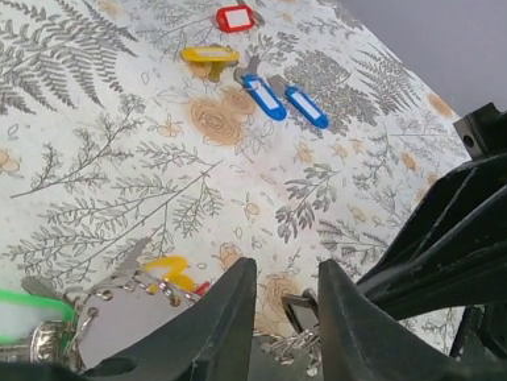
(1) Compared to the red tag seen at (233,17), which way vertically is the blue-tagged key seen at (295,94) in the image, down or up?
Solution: down
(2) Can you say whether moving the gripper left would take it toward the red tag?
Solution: Yes
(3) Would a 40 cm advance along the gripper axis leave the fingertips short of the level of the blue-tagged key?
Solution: No
